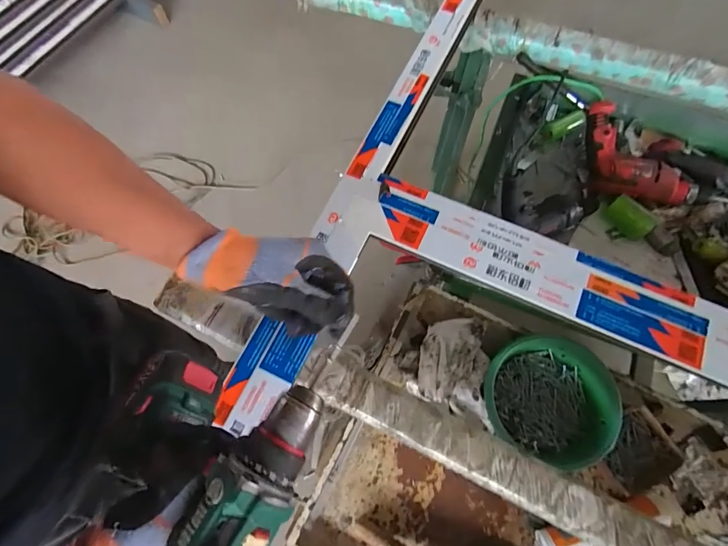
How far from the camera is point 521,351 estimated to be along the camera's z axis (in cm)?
74.0

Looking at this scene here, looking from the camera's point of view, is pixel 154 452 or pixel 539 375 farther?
pixel 539 375

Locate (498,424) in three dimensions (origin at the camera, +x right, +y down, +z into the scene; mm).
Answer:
(233, 262, 658)

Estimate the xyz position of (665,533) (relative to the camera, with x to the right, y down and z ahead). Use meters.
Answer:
(0.374, 0.323, 0.473)

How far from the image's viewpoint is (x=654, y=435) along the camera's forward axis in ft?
2.266

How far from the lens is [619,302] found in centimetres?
49.7

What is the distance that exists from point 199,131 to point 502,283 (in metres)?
2.358

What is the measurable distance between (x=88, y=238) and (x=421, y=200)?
158.2 cm

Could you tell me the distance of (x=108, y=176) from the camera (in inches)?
12.35

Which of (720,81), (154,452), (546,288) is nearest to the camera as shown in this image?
(154,452)

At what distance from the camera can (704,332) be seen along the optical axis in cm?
48.2

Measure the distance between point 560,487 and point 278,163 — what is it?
91.28 inches

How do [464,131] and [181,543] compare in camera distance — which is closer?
[181,543]

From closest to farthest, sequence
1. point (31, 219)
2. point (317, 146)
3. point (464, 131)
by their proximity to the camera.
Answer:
1. point (464, 131)
2. point (31, 219)
3. point (317, 146)

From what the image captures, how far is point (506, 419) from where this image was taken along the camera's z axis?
2.339ft

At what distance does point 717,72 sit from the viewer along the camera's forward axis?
2.371ft

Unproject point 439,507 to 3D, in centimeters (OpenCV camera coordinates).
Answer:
(13.6, 42.4, 69.0)

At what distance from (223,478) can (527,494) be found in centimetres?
40.5

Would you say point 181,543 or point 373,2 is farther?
point 373,2

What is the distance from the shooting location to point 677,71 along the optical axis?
0.713 metres

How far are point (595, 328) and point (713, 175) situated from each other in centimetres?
53.7

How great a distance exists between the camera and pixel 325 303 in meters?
0.305

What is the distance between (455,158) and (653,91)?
1.502 feet
